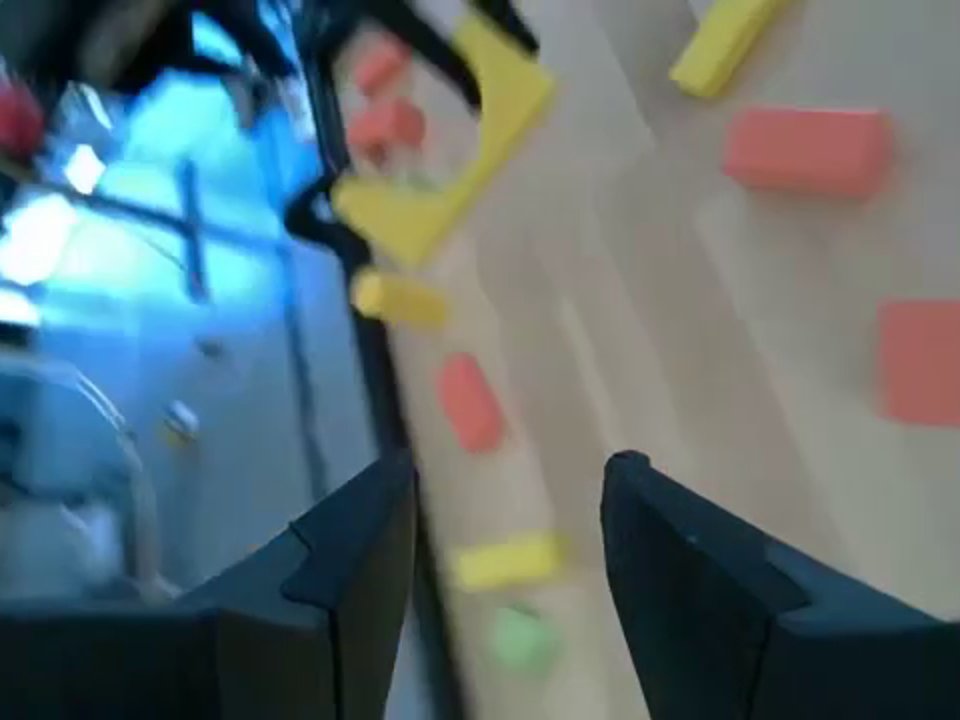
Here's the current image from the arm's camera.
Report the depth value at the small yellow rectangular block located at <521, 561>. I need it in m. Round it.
0.38 meters
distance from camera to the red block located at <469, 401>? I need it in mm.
421 millimeters
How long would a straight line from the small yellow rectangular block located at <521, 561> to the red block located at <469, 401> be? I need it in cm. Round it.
11 centimeters
